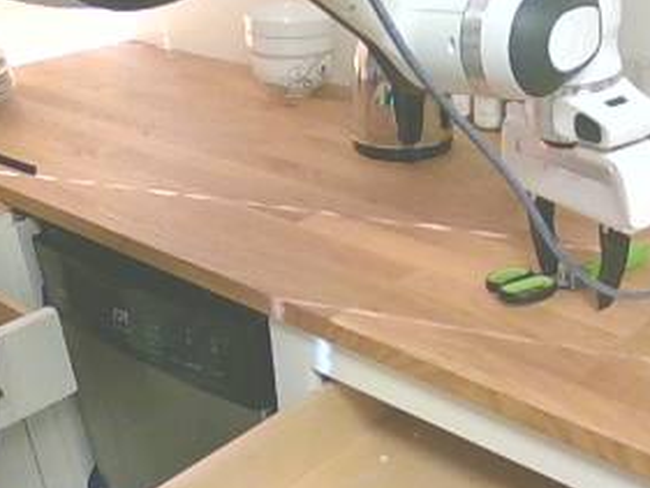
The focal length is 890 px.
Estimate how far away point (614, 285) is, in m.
0.85
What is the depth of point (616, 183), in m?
0.76
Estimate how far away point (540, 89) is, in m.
0.69
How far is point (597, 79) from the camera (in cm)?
75.2
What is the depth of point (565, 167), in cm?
82.0
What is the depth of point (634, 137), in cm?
73.9
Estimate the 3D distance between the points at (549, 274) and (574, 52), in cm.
28.5
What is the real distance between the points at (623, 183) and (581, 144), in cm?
5.4
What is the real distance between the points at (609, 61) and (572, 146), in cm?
7.8
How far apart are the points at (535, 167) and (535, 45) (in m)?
0.21
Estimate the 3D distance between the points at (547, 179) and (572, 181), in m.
0.04
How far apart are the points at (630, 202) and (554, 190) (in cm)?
11.0
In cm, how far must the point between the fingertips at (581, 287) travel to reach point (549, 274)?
4.2
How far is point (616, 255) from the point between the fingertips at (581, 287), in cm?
8.1
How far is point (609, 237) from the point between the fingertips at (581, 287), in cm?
9.9
